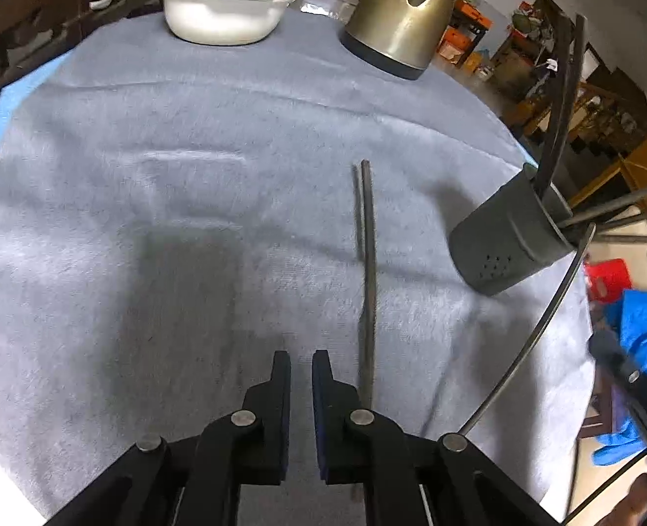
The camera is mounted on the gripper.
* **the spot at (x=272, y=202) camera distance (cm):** 20.6
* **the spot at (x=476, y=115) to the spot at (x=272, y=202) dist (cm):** 49.2
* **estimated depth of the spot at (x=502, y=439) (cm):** 19.1
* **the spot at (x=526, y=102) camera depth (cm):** 228.3
